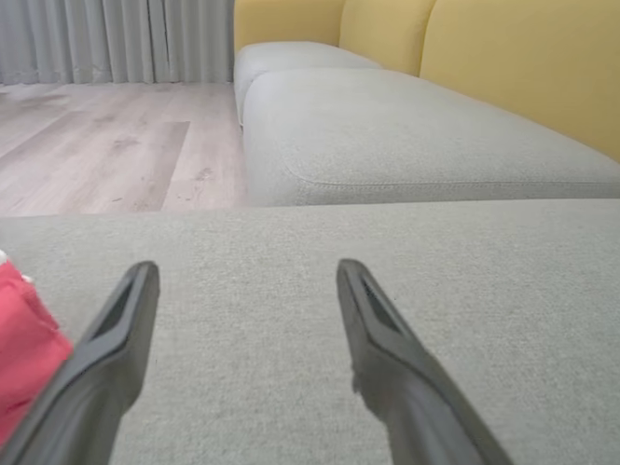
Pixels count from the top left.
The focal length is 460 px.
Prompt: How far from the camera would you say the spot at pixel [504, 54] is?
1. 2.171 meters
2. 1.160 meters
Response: 2. 1.160 meters

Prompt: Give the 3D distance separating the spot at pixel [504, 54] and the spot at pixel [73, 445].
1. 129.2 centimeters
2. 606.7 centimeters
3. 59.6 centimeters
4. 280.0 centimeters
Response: 1. 129.2 centimeters

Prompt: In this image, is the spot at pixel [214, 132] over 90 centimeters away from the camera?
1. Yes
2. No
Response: 1. Yes

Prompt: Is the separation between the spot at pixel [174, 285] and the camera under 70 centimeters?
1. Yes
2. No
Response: 1. Yes

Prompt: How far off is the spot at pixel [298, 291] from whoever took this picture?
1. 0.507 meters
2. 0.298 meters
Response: 2. 0.298 meters

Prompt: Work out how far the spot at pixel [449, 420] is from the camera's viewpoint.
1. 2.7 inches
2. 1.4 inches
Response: 1. 2.7 inches

